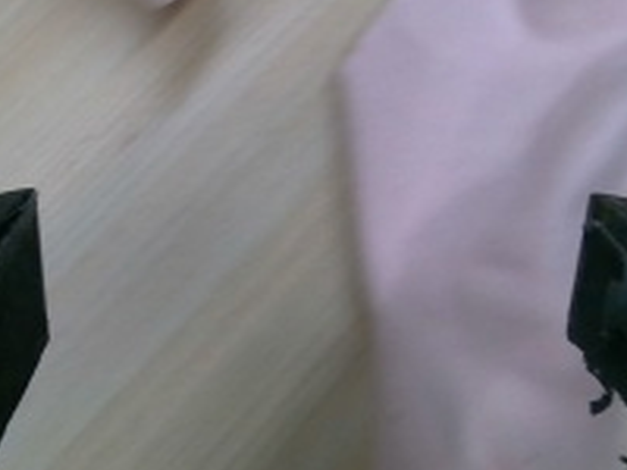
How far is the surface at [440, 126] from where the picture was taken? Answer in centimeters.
15.5 cm

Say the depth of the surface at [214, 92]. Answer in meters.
0.161 m

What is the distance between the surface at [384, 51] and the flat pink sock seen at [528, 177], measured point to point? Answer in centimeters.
4.4 cm

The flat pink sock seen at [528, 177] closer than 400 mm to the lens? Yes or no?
yes

